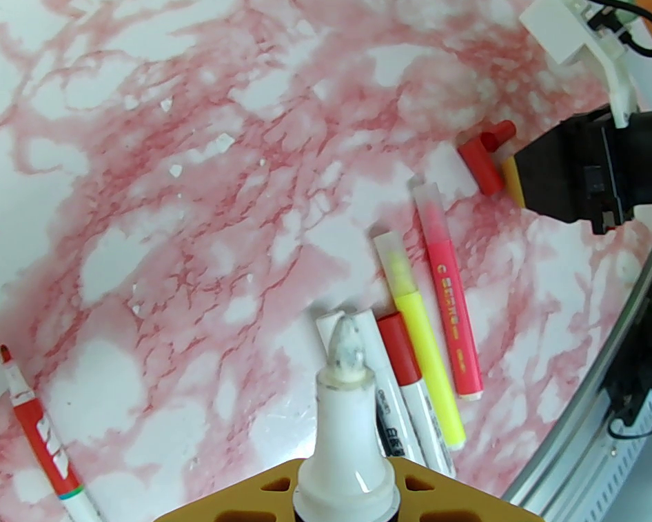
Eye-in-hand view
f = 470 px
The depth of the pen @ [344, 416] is 5.5cm.
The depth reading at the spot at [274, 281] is 23.3cm.
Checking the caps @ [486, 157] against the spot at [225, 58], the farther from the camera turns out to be the caps @ [486, 157].
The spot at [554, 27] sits 21.8cm from the camera.
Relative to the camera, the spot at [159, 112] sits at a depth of 22.0cm.
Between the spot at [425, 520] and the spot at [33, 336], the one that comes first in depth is the spot at [425, 520].
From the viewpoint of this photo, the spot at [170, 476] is 19.3cm away.
